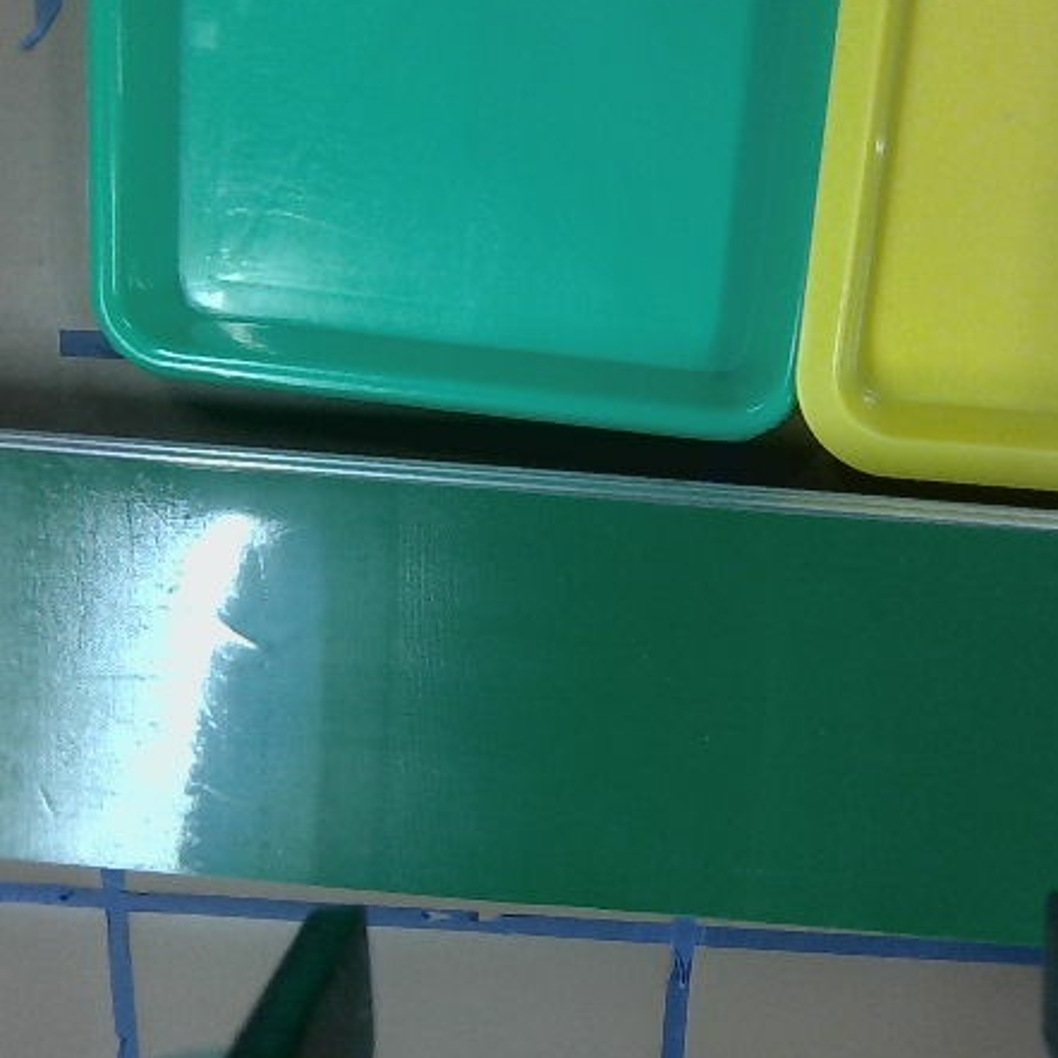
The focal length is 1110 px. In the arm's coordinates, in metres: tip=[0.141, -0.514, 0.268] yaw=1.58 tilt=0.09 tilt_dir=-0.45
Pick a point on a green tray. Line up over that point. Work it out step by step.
Green tray: at (482, 183)
Going straight down, the gripper lands at: (681, 583)
Error right in the picture ≈ -0.068 m
Error up in the picture ≈ 0.132 m
Picture right, in the arm's axes = (cos(yaw), sin(yaw)) = (cos(1.58), sin(1.58)) = (-0.009, 1.000)
Picture up, in the arm's axes = (-sin(yaw), cos(yaw)) = (-1.000, -0.009)
Move = error right · picture right + error up · picture up = -0.068 · (-0.009, 1.000) + 0.132 · (-1.000, -0.009) = (-0.131, -0.069) m
Target = tip + move = (0.141, -0.514) + (-0.131, -0.069) = (0.010, -0.583) m
Length of the move = √((-0.131)² + (-0.069)²) = 0.148 m
Already lined up (within 0.02 m)? 0.148 ≥ 0.02, so no
